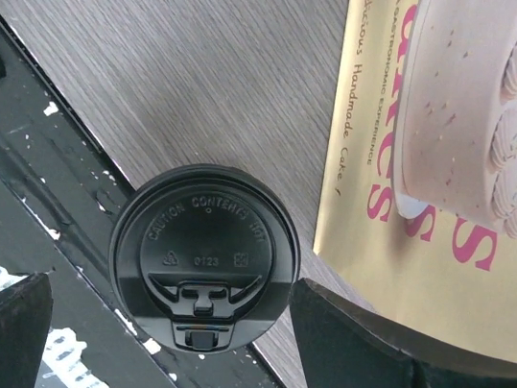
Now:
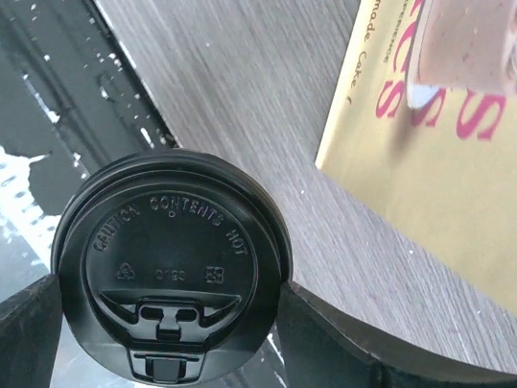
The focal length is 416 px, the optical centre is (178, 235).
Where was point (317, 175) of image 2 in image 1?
[317, 261]
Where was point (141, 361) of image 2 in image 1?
moved
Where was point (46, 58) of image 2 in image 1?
[42, 180]
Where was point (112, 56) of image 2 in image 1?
[106, 172]
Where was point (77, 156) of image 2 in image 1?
[79, 268]
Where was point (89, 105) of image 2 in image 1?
[88, 219]
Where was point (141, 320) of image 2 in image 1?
moved
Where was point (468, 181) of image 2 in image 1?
[475, 307]
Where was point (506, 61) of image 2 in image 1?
[490, 199]
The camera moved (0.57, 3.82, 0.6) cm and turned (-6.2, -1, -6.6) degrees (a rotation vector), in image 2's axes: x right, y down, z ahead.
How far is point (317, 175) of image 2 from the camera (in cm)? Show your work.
In image 1: (317, 261)
Lens distortion: small
Without the rotation = (317, 261) rotated by (6.2, 1, 6.6) degrees = (323, 232)
Disparity in y = 232 - 175 = 57 px
Pixels from centre = 232 - 235 = -3 px
Depth = (focal length * move down - pixels from centre * move ahead) / disparity = (416 * 3.82 - (-3) * 0.6) / 57 = (1589.12 - (-1.8)) / 57 = 1590.92 / 57 = 27.9 cm
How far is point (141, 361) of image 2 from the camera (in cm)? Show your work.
In image 1: it moved, so can't triangulate
Depth ~ 14.7 cm
